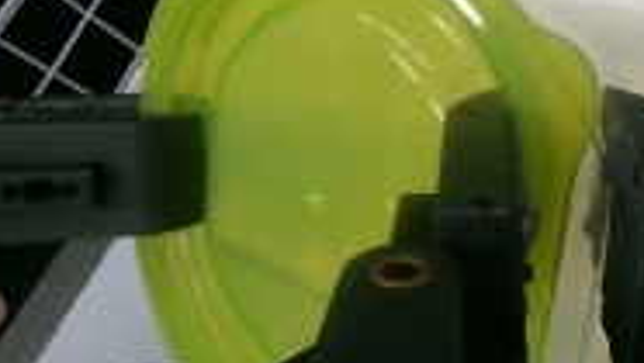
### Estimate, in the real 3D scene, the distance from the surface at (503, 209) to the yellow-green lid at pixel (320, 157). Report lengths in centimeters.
8.0 centimeters

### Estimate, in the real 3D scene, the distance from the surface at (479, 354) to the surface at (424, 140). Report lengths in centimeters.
6.2 centimeters

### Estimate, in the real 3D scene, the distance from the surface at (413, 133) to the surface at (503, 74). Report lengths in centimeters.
3.0 centimeters

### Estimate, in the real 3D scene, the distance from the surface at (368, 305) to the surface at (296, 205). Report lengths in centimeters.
9.5 centimeters

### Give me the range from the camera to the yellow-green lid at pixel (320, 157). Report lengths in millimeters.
152 millimeters

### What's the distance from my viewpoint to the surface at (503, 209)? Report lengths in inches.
2.9 inches

